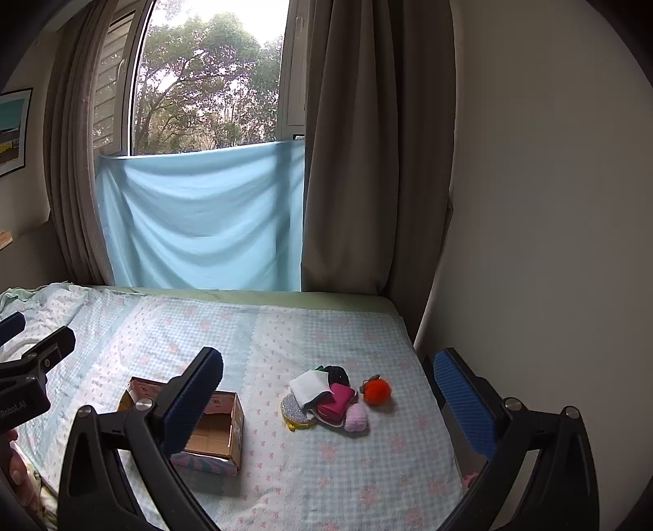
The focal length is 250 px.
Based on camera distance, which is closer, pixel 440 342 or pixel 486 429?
pixel 486 429

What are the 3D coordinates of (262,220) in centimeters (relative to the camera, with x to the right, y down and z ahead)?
(-30.2, -26.8, 112.2)

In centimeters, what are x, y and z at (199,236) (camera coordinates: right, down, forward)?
(-64.0, -20.8, 113.1)

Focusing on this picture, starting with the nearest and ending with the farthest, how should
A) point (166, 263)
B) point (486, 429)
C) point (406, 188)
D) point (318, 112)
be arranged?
1. point (486, 429)
2. point (318, 112)
3. point (406, 188)
4. point (166, 263)

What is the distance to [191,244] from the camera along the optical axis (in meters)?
1.142

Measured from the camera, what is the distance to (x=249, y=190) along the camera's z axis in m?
1.056

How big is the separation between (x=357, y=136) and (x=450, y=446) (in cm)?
94.1

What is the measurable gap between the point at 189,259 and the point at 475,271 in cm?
129.3

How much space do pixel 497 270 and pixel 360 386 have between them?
1.677 feet

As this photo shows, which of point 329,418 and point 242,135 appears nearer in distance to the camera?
point 329,418

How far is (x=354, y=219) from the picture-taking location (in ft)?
2.983

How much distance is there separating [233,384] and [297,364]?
0.651ft

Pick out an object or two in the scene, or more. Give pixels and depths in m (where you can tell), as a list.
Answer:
- orange pompom (376,390): 0.578 m
- pale pink yarn ball (356,418): 0.523 m
- white cloth (309,386): 0.596 m
- empty cardboard box (216,433): 0.477 m
- wall (551,245)
- pink pouch (341,402): 0.552 m

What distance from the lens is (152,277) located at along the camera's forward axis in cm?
121.0

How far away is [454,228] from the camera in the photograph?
83.6 cm

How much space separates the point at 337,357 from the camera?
741 millimetres

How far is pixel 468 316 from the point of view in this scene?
2.442ft

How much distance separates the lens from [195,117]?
897 millimetres
